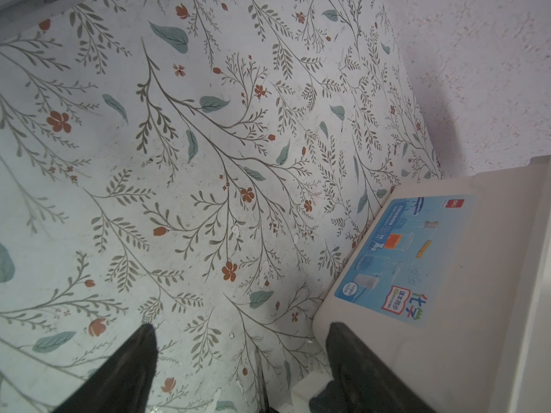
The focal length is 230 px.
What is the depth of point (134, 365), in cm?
7.1
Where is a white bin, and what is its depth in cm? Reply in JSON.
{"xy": [481, 353], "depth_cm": 17.1}
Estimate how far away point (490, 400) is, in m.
0.15
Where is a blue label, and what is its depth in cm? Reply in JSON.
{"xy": [392, 281], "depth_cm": 25.4}
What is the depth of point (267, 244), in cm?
25.9
